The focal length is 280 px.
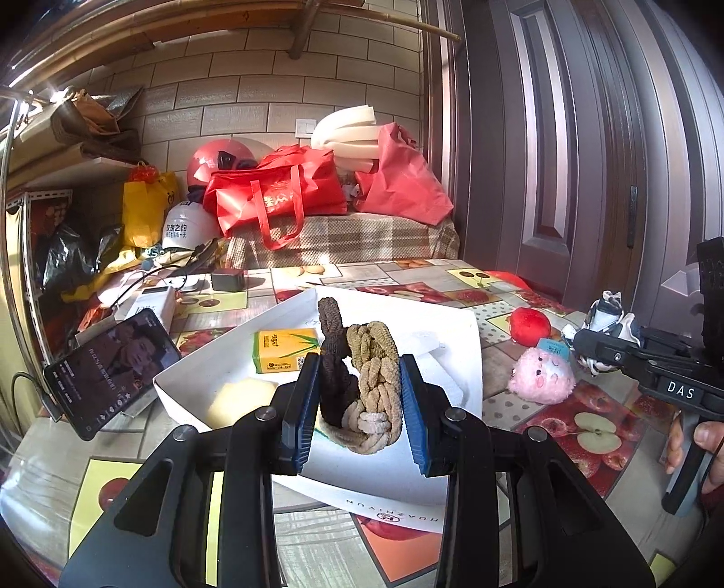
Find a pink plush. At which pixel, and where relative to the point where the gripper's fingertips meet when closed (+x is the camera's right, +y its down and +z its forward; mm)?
(543, 377), offset (186, 47, 96)

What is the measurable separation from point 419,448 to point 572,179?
0.932 m

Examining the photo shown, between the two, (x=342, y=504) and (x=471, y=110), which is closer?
(x=342, y=504)

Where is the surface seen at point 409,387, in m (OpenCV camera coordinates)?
(0.018, 0.032, 0.093)

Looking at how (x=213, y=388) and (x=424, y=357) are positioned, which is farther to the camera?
(x=424, y=357)

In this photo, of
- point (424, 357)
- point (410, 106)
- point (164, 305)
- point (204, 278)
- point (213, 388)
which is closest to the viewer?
point (213, 388)

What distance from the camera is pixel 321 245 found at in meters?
0.806

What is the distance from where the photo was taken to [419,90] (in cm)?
103.9

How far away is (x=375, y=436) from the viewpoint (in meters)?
0.098

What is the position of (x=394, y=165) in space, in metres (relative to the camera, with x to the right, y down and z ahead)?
(0.114, -0.406, 0.793)

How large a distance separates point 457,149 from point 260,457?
1.073 m

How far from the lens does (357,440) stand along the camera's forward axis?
3.93 inches

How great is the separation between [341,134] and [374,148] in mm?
117

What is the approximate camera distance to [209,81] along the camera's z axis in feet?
2.479

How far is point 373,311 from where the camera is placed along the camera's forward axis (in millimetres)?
413

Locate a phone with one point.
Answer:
(110, 367)

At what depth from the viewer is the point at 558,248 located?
0.715 meters

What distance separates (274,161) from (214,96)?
20.21 inches

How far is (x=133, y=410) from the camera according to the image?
0.180m

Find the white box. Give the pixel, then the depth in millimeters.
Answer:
(397,494), 153 millimeters
